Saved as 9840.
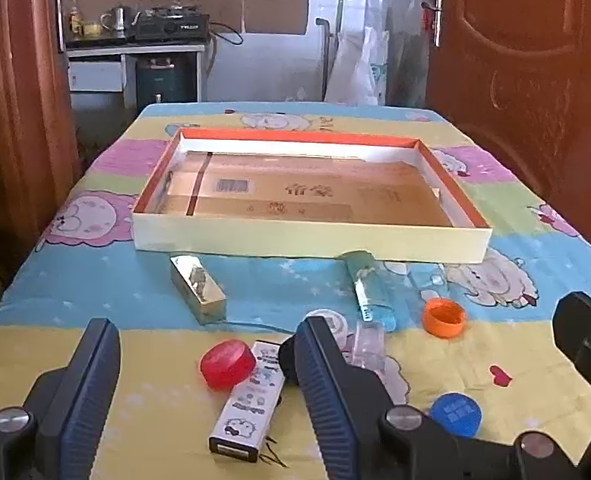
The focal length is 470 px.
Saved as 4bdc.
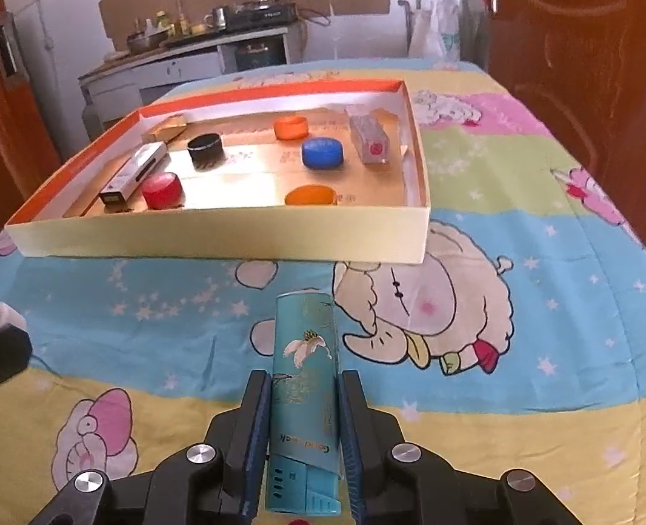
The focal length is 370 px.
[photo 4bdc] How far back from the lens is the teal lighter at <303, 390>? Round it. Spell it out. eleven centimetres
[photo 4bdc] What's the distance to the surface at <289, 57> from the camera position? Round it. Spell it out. one hundred fifty-eight centimetres
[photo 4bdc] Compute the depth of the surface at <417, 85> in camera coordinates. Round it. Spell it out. forty-three centimetres
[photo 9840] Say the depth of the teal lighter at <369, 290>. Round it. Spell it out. thirty-three centimetres
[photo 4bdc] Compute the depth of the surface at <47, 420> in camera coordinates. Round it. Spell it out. thirteen centimetres
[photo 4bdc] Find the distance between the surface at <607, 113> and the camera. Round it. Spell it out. forty-six centimetres
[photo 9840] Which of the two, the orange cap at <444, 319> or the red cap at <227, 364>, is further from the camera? the orange cap
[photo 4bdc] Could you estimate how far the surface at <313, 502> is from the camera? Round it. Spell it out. nine centimetres
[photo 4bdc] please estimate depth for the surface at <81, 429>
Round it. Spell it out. twelve centimetres
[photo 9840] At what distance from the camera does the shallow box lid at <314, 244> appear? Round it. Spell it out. thirty-seven centimetres
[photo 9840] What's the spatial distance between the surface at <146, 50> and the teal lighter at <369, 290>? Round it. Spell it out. one hundred seventy-three centimetres
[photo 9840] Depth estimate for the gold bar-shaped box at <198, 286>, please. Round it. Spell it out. thirty-one centimetres
